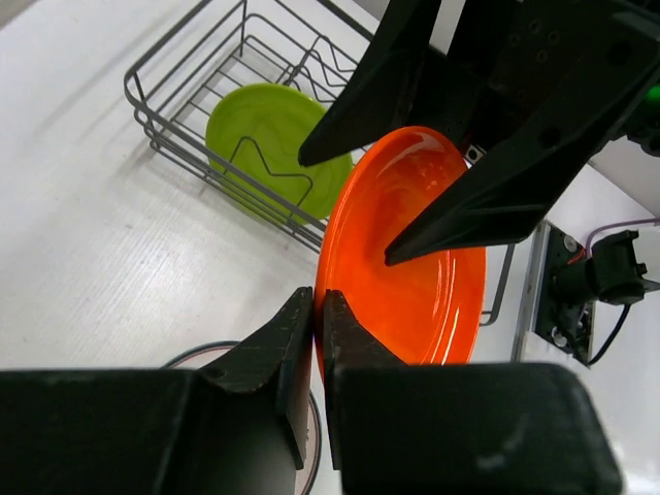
(1) Find the distance between the surface at (116, 62) and the camera.
[1] 43.6 centimetres [2] 29.7 centimetres
Solution: [1] 43.6 centimetres
(2) Find the distance between the surface at (486, 241) and the camera.
[1] 19.6 centimetres [2] 98.1 centimetres [3] 33.5 centimetres [4] 57.3 centimetres
Solution: [1] 19.6 centimetres
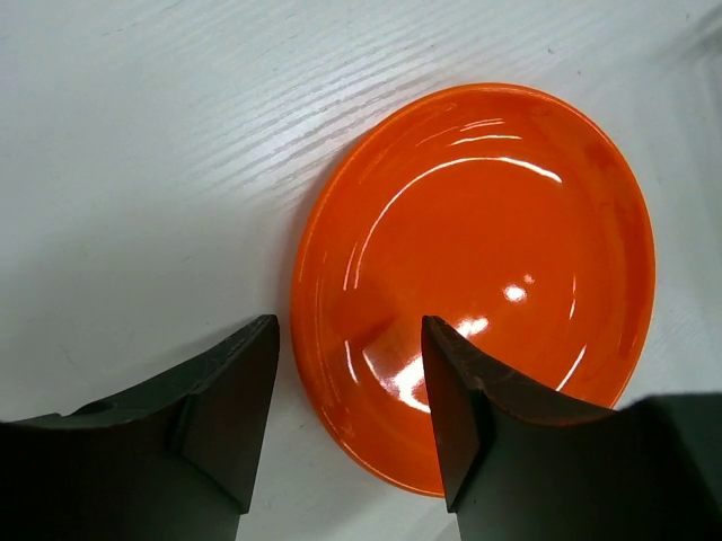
(3) Find the distance between the surface at (574, 238) and the camera.
[1] 10.4 centimetres [2] 18.0 centimetres [3] 31.0 centimetres [4] 53.6 centimetres
Solution: [2] 18.0 centimetres
(4) Find the distance between the surface at (86, 396) and the camera.
[1] 13.3 centimetres [2] 9.3 centimetres [3] 6.5 centimetres [4] 19.1 centimetres
Solution: [1] 13.3 centimetres
